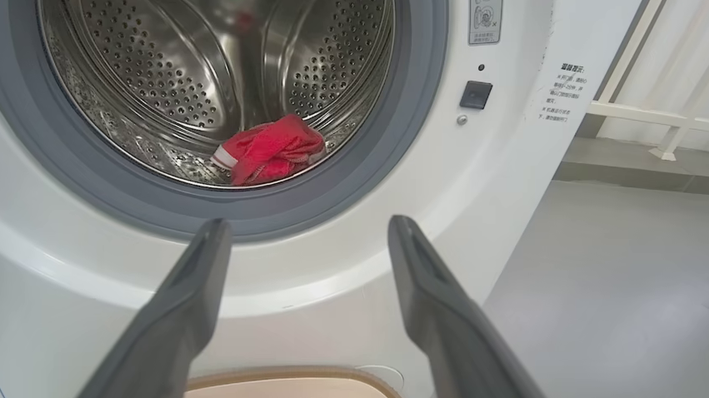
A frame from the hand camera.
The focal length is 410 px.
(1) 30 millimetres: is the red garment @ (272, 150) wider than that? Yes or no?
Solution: Yes.
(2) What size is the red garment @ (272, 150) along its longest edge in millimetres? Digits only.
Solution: 100
